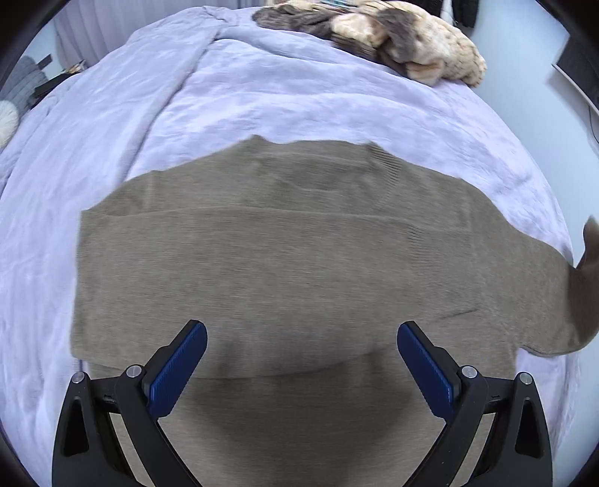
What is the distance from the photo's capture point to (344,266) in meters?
0.175

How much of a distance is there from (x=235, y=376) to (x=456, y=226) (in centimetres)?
23.6

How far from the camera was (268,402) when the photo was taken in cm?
13.6

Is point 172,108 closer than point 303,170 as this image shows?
No

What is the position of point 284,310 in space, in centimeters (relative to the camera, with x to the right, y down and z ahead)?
(-1.2, 4.1, 16.1)

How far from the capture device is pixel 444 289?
0.172 m

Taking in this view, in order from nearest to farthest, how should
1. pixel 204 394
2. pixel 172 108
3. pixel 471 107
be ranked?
pixel 204 394 → pixel 172 108 → pixel 471 107

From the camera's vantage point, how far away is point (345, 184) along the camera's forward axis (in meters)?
0.196

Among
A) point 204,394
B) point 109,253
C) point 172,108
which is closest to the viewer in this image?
point 204,394

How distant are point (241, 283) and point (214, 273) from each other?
0.022 m

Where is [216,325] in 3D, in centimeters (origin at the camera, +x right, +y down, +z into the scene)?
(-6.1, 5.2, 15.2)

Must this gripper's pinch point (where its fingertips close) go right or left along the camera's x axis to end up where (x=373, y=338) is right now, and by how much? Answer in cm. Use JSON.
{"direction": "right", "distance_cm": 5.4}

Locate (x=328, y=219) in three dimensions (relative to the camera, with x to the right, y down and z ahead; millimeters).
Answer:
(22, -28, 186)

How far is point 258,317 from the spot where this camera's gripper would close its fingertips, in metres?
0.042

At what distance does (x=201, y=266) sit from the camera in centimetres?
16.4

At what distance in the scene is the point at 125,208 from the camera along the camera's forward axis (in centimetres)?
18.0

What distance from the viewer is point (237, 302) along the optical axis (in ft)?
0.524

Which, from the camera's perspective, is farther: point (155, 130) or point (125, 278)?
point (155, 130)

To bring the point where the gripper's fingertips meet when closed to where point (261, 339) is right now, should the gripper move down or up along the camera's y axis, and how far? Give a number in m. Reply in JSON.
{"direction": "down", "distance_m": 0.026}

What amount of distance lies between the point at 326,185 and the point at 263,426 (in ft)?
0.652

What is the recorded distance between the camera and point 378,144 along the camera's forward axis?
0.211m

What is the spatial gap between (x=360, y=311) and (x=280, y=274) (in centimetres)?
6.6

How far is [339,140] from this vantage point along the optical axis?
209 millimetres

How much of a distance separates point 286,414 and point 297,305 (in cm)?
8.2

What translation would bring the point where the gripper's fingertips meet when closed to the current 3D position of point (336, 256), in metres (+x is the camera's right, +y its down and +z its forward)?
(0.027, -0.033, 0.047)

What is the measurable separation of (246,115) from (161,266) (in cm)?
17.7

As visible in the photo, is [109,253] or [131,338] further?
[109,253]
